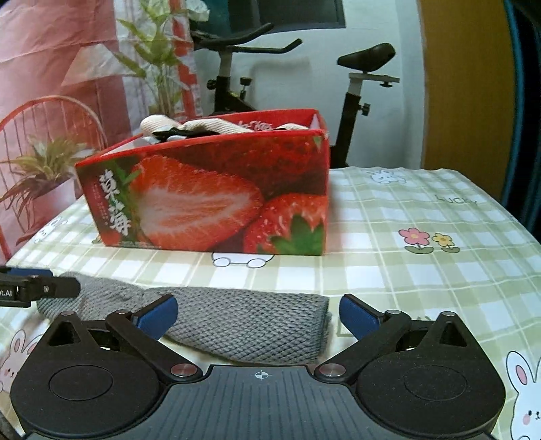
Q: distance between the spot at 416,263 and the grey knitted cloth located at 250,325? Give it in cm. -> 18.7
What's farther from the viewpoint: the exercise bike located at 352,88 or the grey knitted cloth located at 250,325? -> exercise bike
Of the spot at 158,323 and the spot at 416,263, which one is farther from the camera? -> spot at 416,263
camera to the spot at 267,104 distance pls
Give it in cm. -> 125.9
How much distance separates the camera from the spot at 374,412? Give it in cm. -> 3.9
Any idea how far the spot at 378,134 is from the spot at 267,104? Give it in cm. -> 61.6
For this image, determine the depth of the spot at 378,134. Give it in cm. -> 112.7
